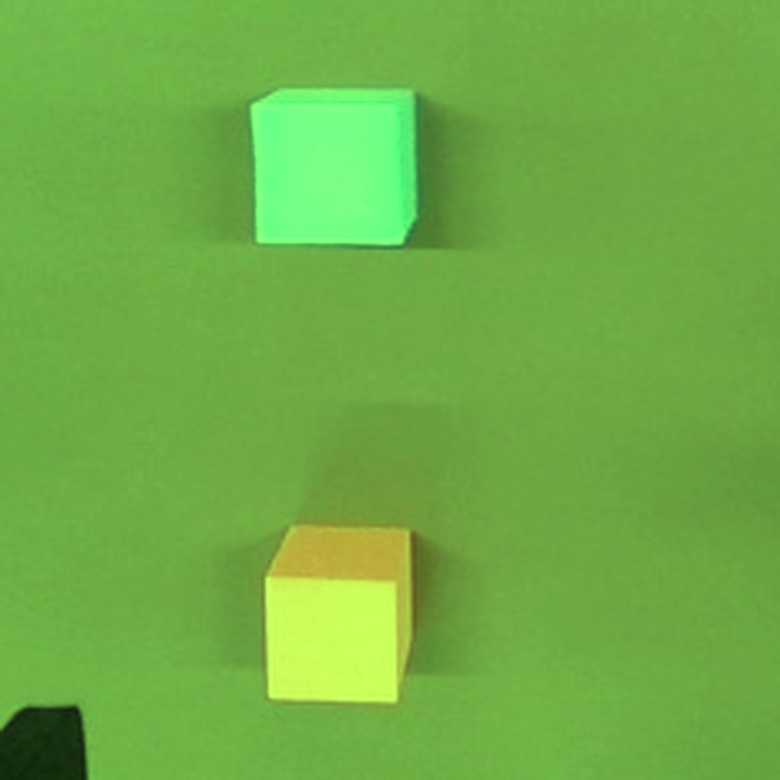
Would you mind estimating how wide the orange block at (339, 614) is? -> To fit around the orange block at (339, 614), the fingers should spread 2.7 inches.
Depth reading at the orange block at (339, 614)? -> Looking through the camera, the orange block at (339, 614) is about 22.9 inches away.
